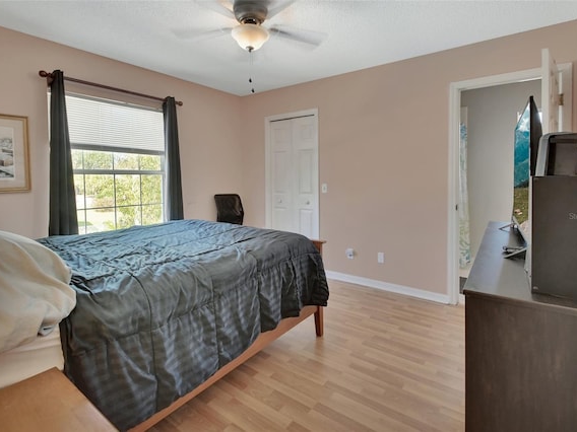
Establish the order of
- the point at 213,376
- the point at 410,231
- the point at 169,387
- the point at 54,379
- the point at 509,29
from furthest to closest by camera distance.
the point at 410,231 → the point at 509,29 → the point at 213,376 → the point at 169,387 → the point at 54,379

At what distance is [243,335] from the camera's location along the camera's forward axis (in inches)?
72.2

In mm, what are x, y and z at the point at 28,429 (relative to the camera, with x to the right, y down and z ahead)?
(-690, 568, 850)

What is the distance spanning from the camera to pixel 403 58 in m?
3.34

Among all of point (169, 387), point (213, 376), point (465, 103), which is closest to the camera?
point (169, 387)

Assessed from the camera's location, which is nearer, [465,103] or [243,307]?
[243,307]

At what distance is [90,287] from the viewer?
136 cm

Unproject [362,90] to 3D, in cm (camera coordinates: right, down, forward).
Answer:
(82, -140, 367)

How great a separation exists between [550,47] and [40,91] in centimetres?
427

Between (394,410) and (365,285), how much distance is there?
2056mm

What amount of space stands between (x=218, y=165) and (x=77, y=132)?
178cm

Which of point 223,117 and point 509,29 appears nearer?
point 509,29

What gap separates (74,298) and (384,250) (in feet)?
10.1

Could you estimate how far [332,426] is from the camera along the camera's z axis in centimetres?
165

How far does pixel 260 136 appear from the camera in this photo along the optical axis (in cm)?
461

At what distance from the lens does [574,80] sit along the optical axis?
260cm

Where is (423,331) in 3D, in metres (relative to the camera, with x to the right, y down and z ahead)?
(1.09, 0.93, 2.68)

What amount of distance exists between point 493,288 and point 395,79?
2973 mm

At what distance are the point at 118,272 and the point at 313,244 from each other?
1.41 meters

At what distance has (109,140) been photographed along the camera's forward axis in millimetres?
3288

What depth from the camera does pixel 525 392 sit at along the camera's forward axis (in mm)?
947

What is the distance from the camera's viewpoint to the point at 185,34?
272 cm

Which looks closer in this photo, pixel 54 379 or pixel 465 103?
pixel 54 379
